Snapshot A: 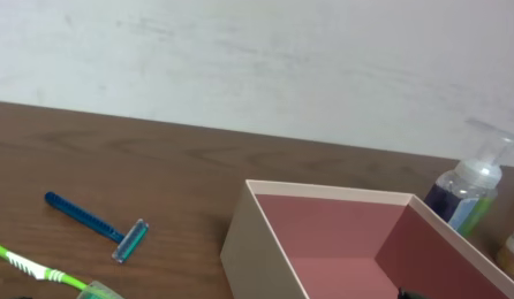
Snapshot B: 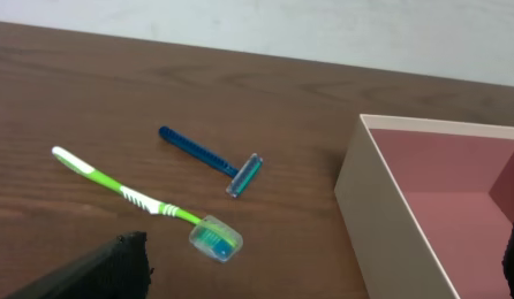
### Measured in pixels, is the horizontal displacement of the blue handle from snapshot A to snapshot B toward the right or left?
right

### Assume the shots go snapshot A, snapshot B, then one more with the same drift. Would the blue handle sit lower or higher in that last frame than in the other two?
higher

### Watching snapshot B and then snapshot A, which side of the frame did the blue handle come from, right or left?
right

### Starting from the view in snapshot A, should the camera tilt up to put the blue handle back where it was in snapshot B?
no

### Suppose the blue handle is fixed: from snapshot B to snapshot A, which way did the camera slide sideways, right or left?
right

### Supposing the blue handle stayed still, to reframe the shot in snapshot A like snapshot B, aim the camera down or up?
down

